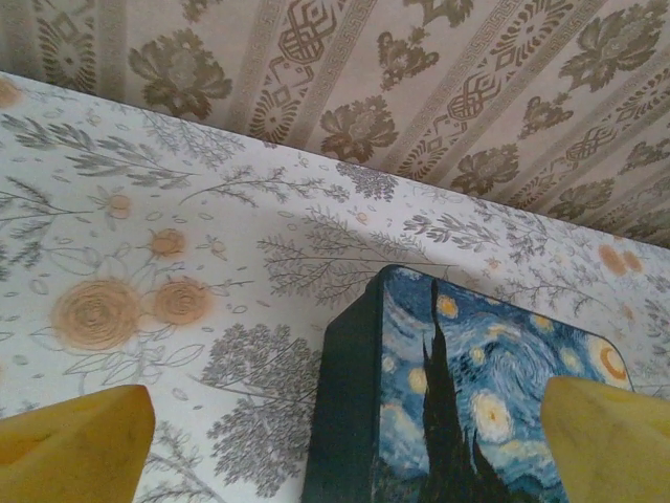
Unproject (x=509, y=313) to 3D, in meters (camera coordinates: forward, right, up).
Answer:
(0.228, 0.096, -0.035)

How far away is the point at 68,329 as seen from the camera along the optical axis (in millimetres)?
202

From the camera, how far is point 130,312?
8.59 inches

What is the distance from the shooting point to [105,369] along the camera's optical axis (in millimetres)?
200

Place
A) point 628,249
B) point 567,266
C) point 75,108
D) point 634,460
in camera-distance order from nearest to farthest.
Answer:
point 634,460, point 75,108, point 567,266, point 628,249

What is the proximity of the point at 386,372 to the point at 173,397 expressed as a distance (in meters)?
0.112

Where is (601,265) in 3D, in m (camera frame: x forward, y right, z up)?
(0.443, 0.288, -0.015)

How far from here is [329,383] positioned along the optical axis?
224 millimetres

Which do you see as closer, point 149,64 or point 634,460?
point 634,460

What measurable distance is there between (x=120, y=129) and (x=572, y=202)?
450 mm

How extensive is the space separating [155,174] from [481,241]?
10.88 inches

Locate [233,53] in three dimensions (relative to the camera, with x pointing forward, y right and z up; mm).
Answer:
(277, -71, 135)

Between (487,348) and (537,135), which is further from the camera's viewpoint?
(537,135)

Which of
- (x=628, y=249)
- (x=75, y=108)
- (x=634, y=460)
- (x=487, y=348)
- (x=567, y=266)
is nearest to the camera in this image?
(x=634, y=460)

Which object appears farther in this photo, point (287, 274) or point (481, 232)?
point (481, 232)

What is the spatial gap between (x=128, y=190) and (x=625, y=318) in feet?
1.529

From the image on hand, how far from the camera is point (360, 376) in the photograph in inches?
7.33

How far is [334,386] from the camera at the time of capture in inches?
8.48

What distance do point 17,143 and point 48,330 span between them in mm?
120

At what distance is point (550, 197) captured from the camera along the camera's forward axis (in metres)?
0.445

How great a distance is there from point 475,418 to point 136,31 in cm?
29.8

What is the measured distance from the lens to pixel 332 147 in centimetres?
35.6

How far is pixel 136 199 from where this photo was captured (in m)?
0.252
